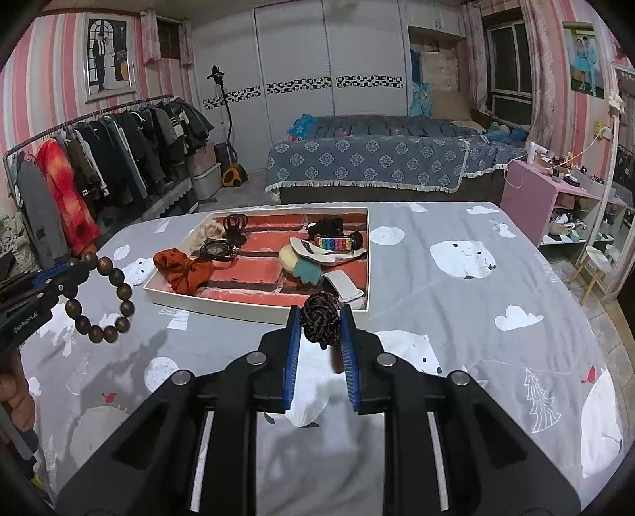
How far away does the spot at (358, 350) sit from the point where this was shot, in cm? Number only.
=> 8.1
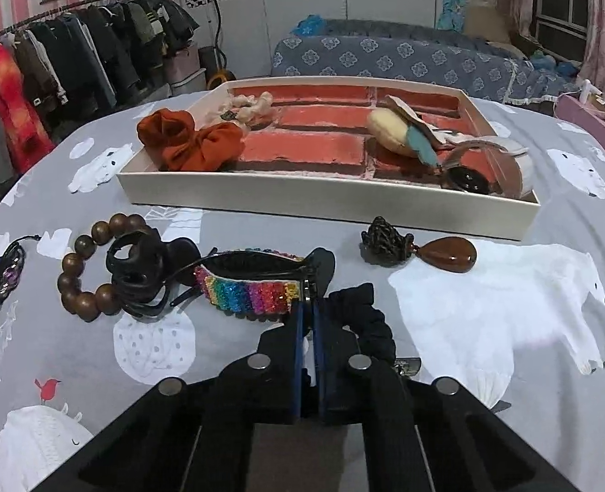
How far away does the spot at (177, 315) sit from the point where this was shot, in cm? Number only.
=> 14.7
